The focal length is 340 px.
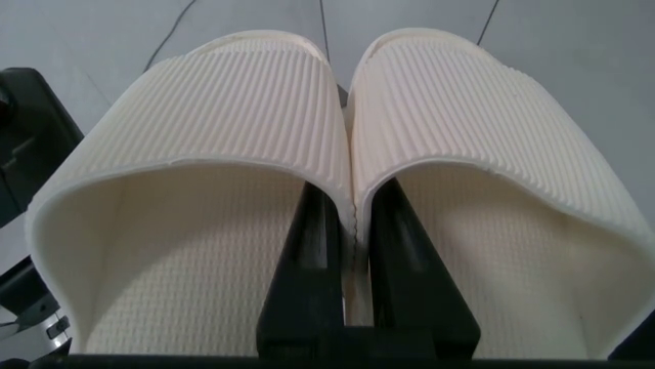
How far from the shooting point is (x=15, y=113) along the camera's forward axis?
38.0cm

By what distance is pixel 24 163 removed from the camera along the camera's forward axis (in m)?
0.375

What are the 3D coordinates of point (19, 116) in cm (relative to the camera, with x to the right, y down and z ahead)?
(-35.2, -7.5, 38.2)

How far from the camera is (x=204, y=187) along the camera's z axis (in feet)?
0.464

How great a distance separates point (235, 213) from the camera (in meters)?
0.145

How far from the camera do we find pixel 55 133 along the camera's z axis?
0.395 meters

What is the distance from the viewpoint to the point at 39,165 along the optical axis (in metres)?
0.381

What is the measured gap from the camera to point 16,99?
15.09 inches

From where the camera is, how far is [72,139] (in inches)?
15.69

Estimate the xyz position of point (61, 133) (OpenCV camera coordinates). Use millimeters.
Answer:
(-316, -57, 397)

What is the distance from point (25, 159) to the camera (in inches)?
14.80

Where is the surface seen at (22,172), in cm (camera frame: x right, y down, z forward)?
(-34.0, -1.0, 37.1)
